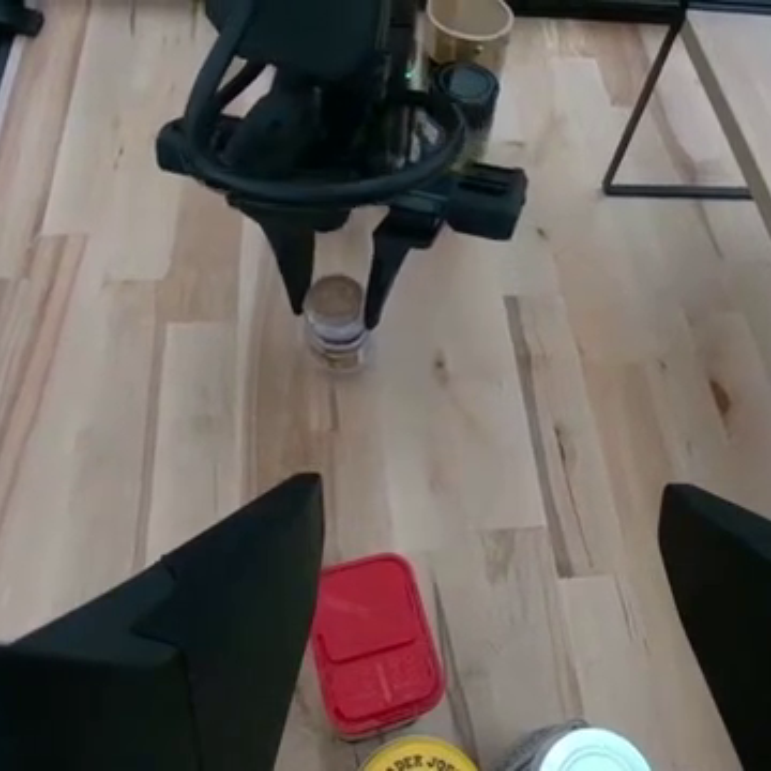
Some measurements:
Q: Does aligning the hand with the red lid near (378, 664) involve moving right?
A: No
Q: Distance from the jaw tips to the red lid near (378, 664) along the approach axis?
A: Approximately 12.5 cm
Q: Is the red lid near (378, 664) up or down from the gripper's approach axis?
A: Down
